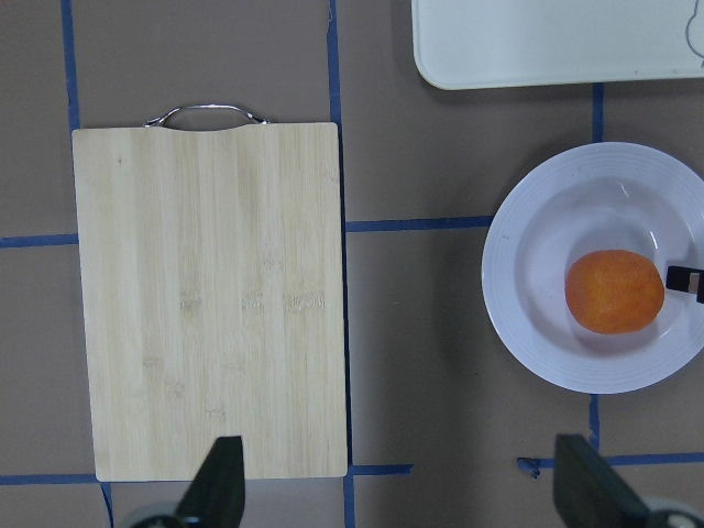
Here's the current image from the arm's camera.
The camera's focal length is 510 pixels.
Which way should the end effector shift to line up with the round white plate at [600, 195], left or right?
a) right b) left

a

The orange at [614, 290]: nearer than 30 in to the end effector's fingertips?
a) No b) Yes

b

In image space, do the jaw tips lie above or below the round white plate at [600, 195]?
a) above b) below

b

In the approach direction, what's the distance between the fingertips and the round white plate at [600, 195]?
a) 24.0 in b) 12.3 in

b

